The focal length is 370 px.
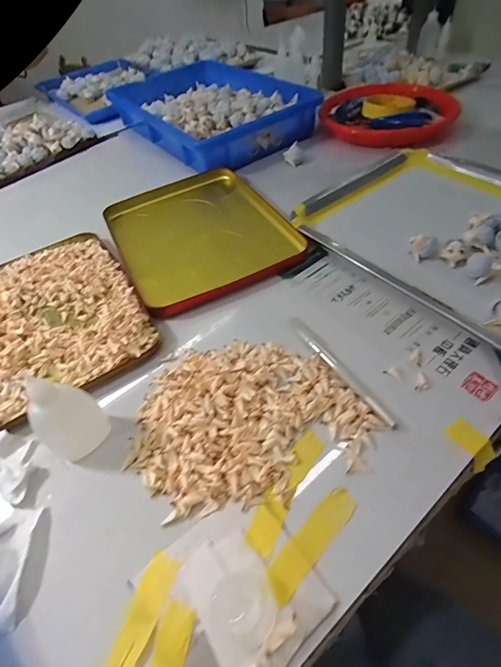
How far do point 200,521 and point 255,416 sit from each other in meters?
0.086

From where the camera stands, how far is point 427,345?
1.104 feet

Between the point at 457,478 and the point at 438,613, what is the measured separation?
7.53 inches

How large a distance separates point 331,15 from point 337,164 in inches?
13.63

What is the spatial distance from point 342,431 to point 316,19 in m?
0.863

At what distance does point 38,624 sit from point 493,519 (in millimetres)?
1046

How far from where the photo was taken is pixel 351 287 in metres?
0.393

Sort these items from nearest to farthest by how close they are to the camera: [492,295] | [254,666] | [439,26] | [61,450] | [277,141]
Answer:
[254,666] → [61,450] → [492,295] → [277,141] → [439,26]

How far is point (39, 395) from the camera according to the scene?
0.254 metres

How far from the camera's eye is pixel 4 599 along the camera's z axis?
0.235 metres

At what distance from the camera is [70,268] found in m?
0.438

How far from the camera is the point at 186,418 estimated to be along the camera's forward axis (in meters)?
0.293

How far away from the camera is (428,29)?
0.816 meters

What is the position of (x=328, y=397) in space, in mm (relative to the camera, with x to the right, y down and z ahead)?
(64, 52, 304)

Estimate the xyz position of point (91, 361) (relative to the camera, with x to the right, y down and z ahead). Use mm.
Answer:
(-151, 27, 352)

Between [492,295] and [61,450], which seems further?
[492,295]

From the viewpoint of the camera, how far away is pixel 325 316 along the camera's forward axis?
0.372 metres

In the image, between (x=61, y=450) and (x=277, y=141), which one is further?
(x=277, y=141)

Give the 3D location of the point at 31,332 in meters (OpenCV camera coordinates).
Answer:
(-0.230, -0.001, 0.388)

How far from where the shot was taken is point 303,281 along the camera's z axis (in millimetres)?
408

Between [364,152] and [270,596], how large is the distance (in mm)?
602

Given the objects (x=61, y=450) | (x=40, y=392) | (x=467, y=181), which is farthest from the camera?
(x=467, y=181)

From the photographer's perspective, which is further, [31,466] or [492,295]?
[492,295]
